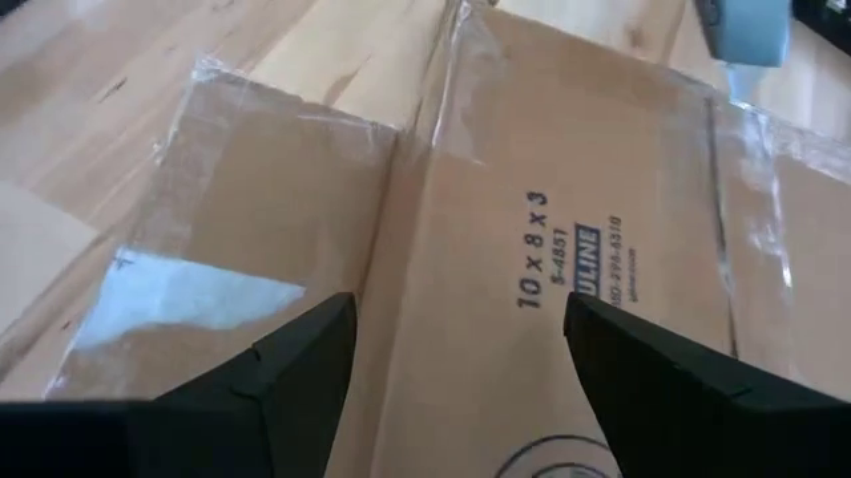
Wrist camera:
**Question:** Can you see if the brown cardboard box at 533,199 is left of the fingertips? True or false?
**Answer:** False

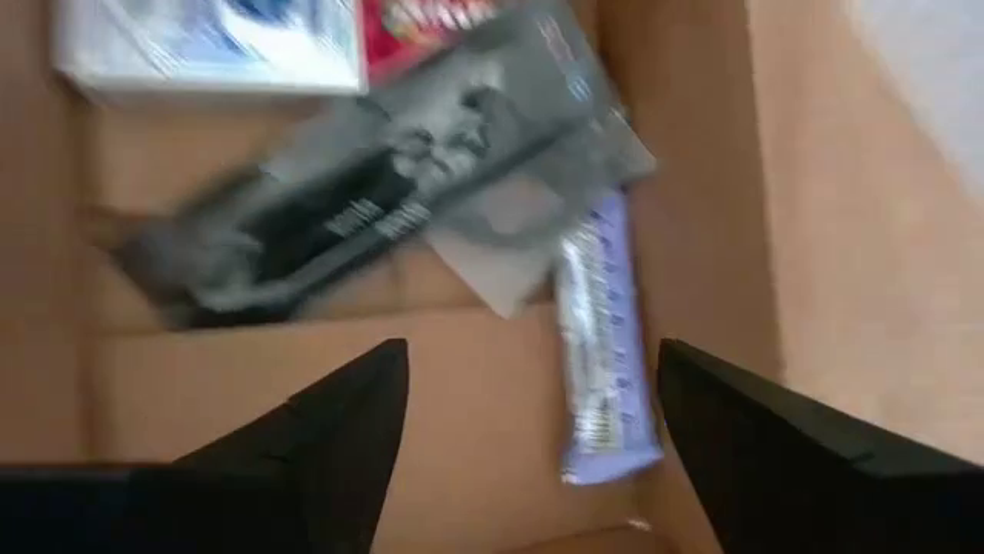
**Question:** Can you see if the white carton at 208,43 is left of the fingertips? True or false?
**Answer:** True

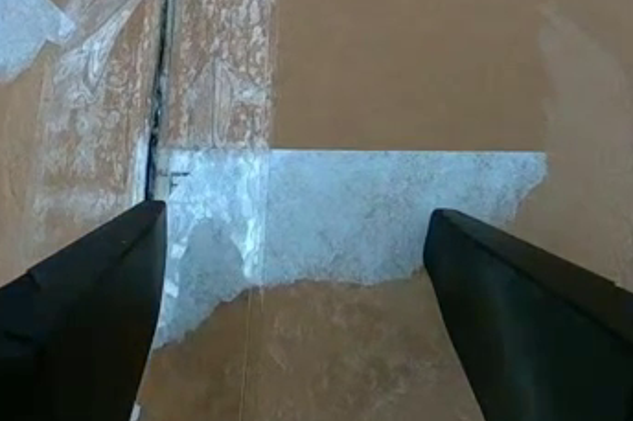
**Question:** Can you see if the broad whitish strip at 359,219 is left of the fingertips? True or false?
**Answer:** False

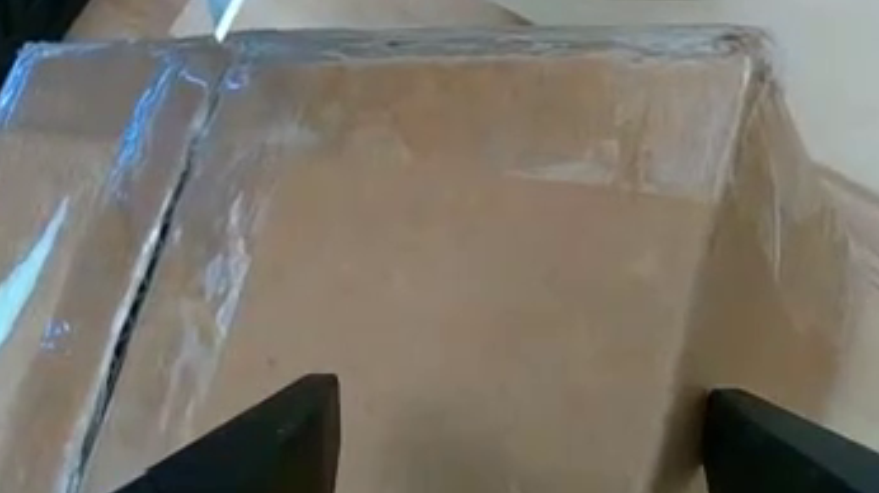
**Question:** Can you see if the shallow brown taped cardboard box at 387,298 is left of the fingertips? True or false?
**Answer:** True

